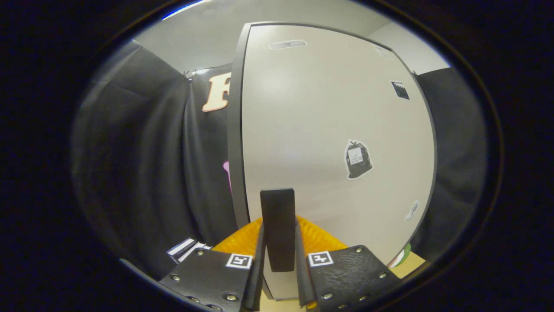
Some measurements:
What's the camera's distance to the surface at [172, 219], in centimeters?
Approximately 51.6 cm.
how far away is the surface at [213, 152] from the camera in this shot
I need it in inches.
Depth: 27.1 in.
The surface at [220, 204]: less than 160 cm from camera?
yep
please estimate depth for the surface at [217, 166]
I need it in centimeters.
Around 68.4 cm.
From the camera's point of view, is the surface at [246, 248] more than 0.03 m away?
yep
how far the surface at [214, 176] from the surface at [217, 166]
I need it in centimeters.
They're about 5.9 cm apart.
